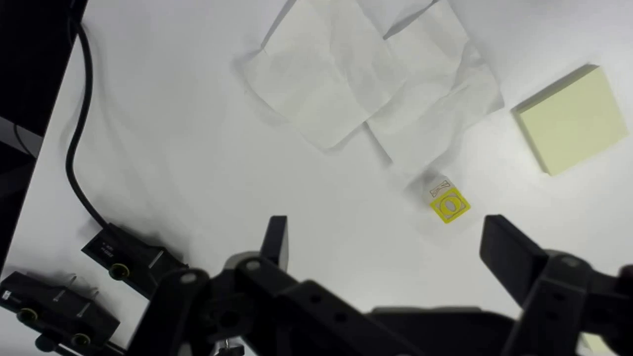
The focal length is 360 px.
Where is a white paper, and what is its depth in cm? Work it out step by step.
Pixel: (324, 73)
Edges: (279, 23), (377, 110)
Size in the image = √((377 − 279)² + (110 − 23)²) = 131 px
Real size ≈ 11.7 cm
Depth = focal length × real size / size in the image = 360 × 11.7 / 131 = 32.2 cm
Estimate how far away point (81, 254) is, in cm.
42.6
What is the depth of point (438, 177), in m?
0.375
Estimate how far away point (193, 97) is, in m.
0.355
